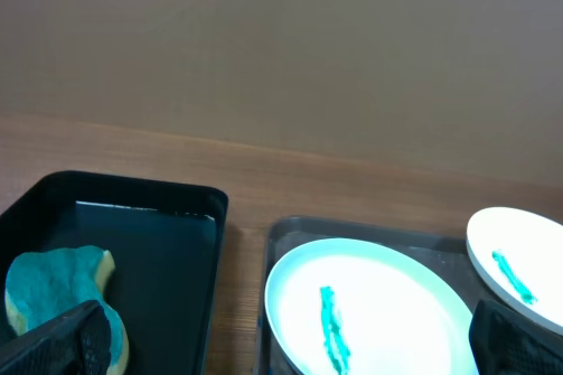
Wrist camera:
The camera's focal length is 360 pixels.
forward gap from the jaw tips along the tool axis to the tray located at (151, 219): 0.265 m
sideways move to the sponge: left by 0.169 m
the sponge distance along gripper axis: 0.136 m
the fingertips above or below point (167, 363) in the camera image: above
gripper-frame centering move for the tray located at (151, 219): left by 0.149 m, then down by 0.127 m
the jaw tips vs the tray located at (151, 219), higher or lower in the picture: lower
